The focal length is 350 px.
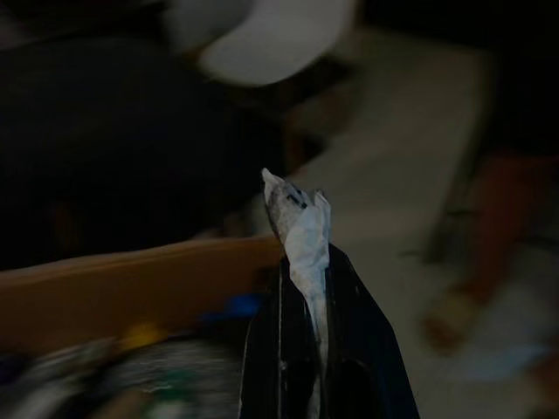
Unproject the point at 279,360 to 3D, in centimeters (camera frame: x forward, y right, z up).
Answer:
(6.5, 0.0, -2.9)

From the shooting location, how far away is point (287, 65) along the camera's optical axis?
89.1 centimetres

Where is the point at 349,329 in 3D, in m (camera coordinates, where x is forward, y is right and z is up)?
(0.070, 0.014, -0.024)

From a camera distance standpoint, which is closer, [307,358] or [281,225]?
[307,358]

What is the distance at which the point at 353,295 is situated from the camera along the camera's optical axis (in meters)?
0.078

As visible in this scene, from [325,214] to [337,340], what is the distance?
37 mm

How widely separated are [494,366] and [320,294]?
109.0 centimetres

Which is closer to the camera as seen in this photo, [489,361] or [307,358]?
[307,358]

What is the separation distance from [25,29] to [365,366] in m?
1.120

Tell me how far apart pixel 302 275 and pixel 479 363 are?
1079mm

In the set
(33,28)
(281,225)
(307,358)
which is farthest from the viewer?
(33,28)

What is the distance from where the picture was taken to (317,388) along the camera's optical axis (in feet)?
0.224

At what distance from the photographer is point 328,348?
0.225 feet

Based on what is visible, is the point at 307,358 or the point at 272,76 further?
the point at 272,76

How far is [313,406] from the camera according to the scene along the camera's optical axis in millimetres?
69

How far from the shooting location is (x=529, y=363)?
910 millimetres

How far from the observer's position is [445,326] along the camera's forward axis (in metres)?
0.980

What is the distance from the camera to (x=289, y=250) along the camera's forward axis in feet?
0.284

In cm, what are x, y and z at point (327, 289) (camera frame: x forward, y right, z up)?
(7.8, 1.0, -1.9)

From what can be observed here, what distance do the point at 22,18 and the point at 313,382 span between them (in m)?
1.130

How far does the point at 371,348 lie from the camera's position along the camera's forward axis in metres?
0.068

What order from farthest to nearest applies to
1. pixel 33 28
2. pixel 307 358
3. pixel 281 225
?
pixel 33 28, pixel 281 225, pixel 307 358

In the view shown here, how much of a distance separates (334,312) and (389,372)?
15mm
